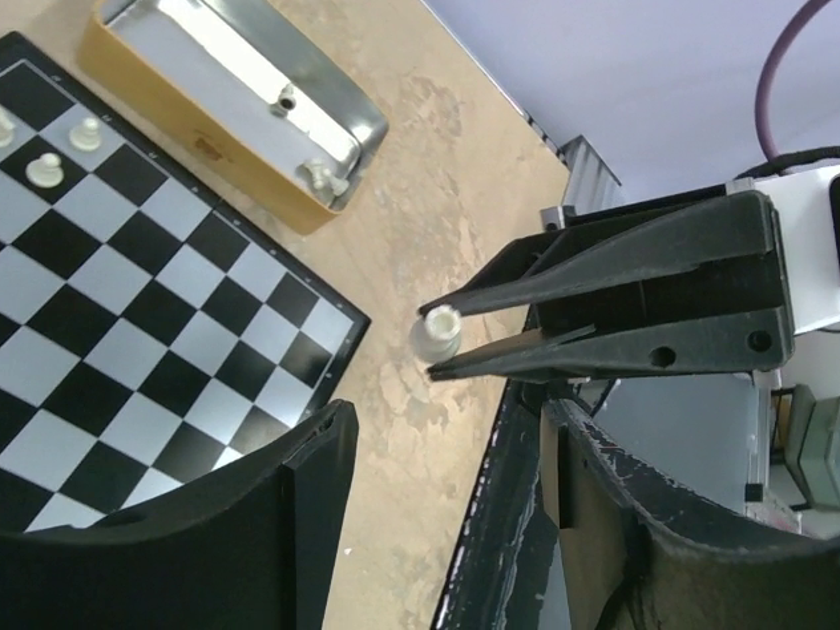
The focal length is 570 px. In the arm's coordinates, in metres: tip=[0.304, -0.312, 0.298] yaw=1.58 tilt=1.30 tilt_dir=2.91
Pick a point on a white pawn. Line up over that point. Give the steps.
White pawn: pixel (44, 168)
Going straight down, the gripper lands at: (169, 484)
Offset right in the picture ≈ -0.101 m
Offset up in the picture ≈ 0.164 m
Picture right, in the arm's axes = (cos(yaw), sin(yaw)) = (cos(1.58), sin(1.58)) = (-0.009, 1.000)
Picture up, in the arm's axes = (-sin(yaw), cos(yaw)) = (-1.000, -0.009)
Move = offset right * picture right + offset up * picture up = -0.101 * (-0.009, 1.000) + 0.164 * (-1.000, -0.009) = (-0.163, -0.102) m
New position = tip + move = (0.304, -0.312) + (-0.163, -0.102) = (0.141, -0.414) m
Distance to move = sqrt((-0.163)^2 + (-0.102)^2) = 0.192 m
Lined up to begin with (within 0.02 m)? 0.192 >= 0.02, so no
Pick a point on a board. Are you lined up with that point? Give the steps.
Board: pixel (134, 340)
Going straight down, the gripper lands at: (169, 484)
Offset right in the picture ≈ -0.035 m
Offset up in the picture ≈ 0.079 m
Picture right, in the arm's axes = (cos(yaw), sin(yaw)) = (cos(1.58), sin(1.58)) = (-0.009, 1.000)
Picture up, in the arm's axes = (-sin(yaw), cos(yaw)) = (-1.000, -0.009)
Move = offset right * picture right + offset up * picture up = -0.035 * (-0.009, 1.000) + 0.079 * (-1.000, -0.009) = (-0.079, -0.036) m
New position = tip + move = (0.304, -0.312) + (-0.079, -0.036) = (0.225, -0.348) m
Distance to move = sqrt((-0.079)^2 + (-0.036)^2) = 0.087 m
Lined up (within 0.02 m)? 0.087 >= 0.02, so no
